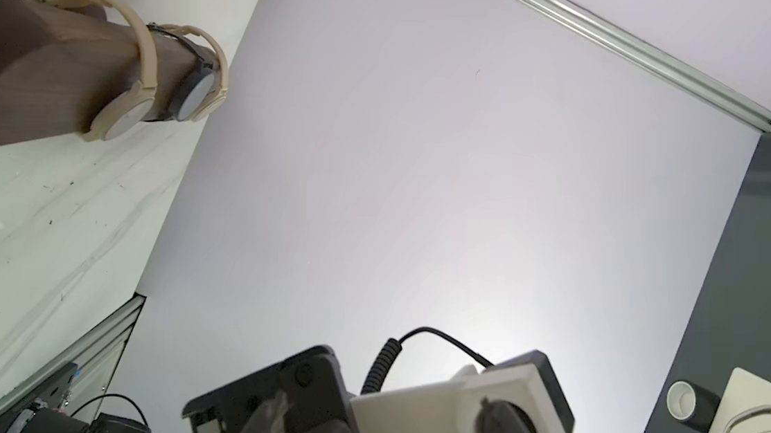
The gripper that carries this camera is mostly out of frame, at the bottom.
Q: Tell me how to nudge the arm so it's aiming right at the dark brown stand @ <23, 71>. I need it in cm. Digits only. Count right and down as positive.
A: [-12.1, -4.4]
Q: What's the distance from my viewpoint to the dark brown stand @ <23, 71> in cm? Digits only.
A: 15.4
